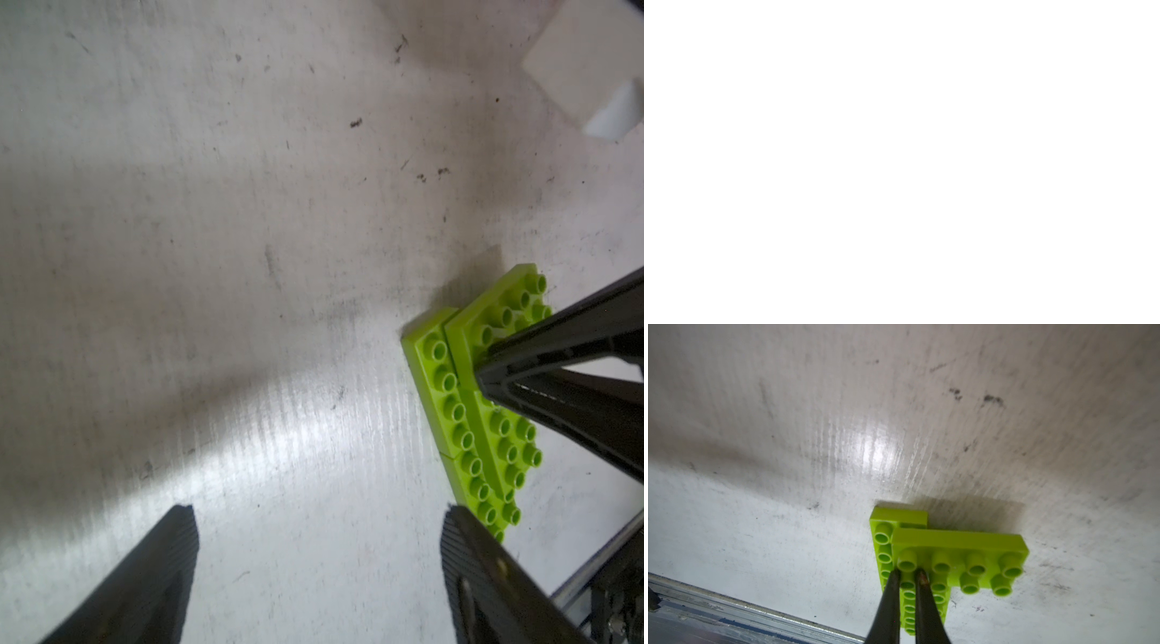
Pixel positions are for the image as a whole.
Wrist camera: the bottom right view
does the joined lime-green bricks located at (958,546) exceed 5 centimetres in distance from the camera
Yes
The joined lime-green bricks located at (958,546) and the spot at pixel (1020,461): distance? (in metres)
About 0.047 metres
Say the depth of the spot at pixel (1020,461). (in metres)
About 0.083 metres
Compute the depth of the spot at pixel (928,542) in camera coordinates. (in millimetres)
About 87 millimetres
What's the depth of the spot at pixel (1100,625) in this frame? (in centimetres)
About 14.7 centimetres
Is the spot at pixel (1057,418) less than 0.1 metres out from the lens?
Yes
